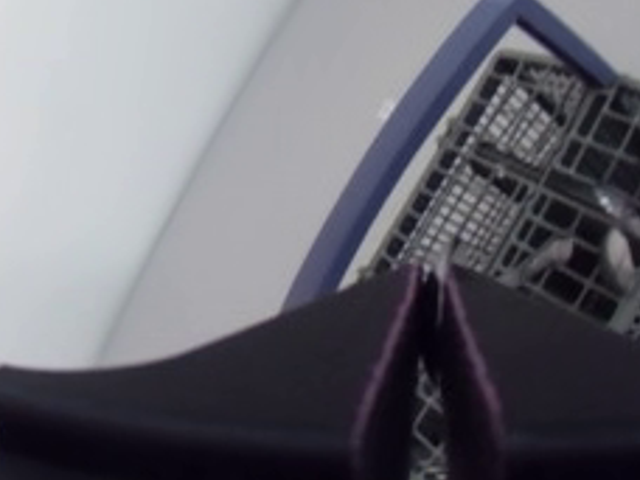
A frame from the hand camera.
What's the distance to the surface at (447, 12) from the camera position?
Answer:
564 mm
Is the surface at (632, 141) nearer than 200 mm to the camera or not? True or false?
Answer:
false
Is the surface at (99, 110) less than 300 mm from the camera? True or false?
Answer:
false
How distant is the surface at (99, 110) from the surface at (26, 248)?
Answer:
196 mm
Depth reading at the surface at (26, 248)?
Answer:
740 mm
